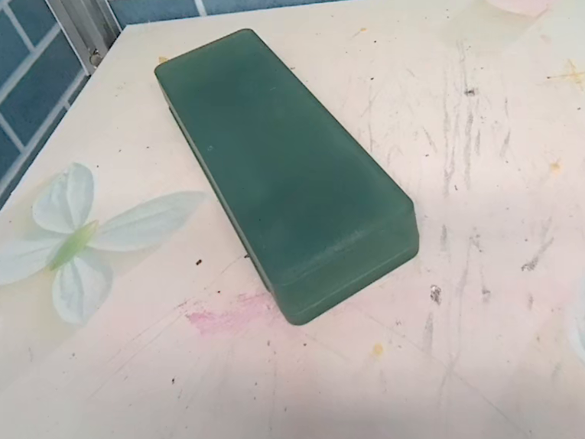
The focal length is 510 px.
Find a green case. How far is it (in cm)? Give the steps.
Position in the image: (318, 209)
Edges: (220, 201), (342, 127)
Size in the image = sqrt((342 - 220)^2 + (201 - 127)^2) = 143 px
Physical size: about 6.8 cm
Depth = focal length * physical size / size in the image = 510 * 6.8 / 143 = 24.3 cm
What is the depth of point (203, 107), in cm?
28.9
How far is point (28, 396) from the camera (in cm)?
22.0
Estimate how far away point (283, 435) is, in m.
0.192
